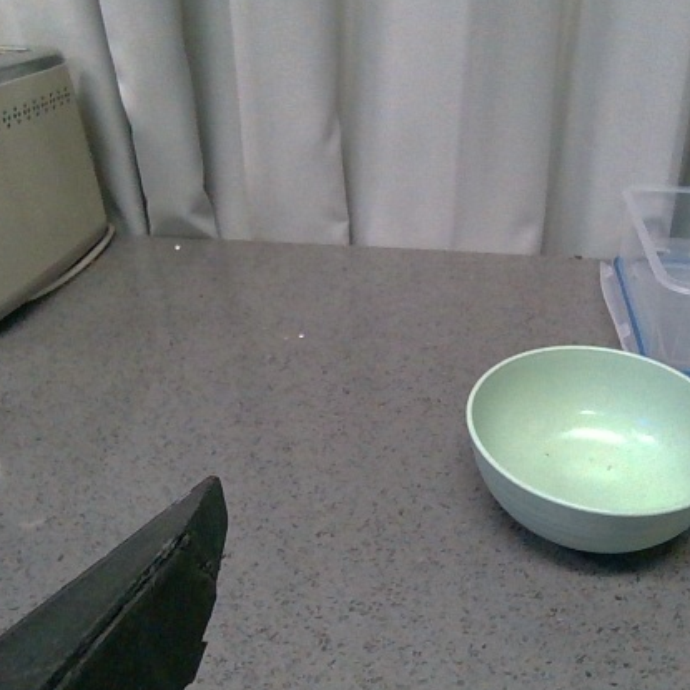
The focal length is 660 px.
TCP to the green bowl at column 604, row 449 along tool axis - 0.232 meters
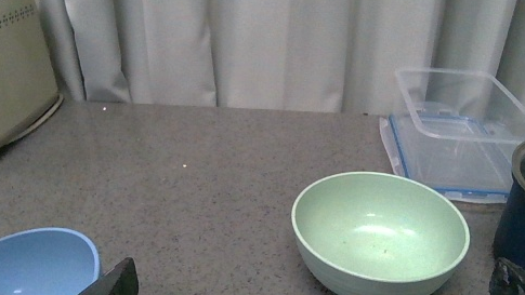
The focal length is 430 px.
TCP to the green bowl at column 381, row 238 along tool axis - 0.233 meters
